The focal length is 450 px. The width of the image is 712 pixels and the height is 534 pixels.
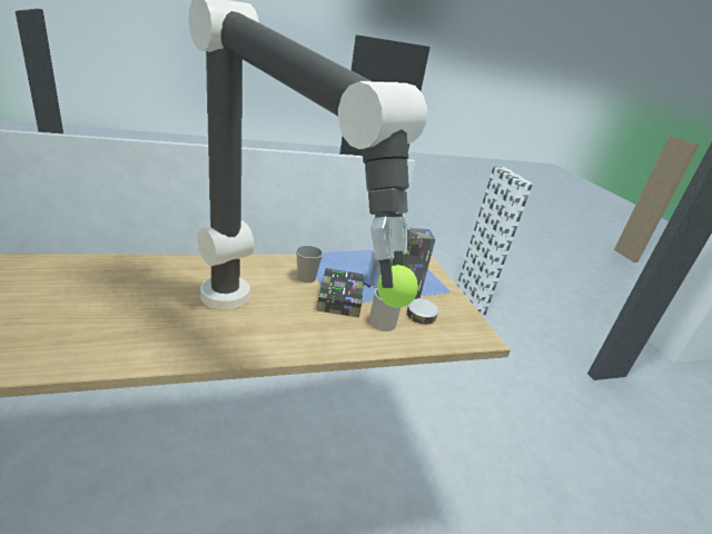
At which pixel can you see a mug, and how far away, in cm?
(383, 315), 115.4 cm

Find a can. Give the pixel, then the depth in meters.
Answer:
(422, 312), 1.224 meters

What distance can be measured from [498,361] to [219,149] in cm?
195.5

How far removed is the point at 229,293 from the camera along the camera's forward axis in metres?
1.162

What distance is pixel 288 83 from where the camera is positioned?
0.784 metres

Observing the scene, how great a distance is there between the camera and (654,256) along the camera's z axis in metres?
2.057

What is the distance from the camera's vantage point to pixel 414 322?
123.1 centimetres

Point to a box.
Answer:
(340, 293)

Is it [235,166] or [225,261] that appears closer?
[235,166]

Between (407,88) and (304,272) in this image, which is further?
(304,272)

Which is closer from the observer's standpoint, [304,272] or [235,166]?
[235,166]

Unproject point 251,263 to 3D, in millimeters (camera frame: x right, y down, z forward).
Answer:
(-322, -12, 1381)

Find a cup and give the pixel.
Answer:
(306, 264)

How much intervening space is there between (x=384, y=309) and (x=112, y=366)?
2.055ft

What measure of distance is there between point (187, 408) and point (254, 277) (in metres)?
0.858

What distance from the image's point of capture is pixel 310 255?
4.431ft

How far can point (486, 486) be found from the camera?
5.677ft

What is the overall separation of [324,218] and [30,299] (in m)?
1.012

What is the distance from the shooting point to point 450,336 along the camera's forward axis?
3.951 feet

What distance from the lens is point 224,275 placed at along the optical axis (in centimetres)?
113.0

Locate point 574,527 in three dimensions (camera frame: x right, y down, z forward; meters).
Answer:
(0.801, 0.956, 1.636)
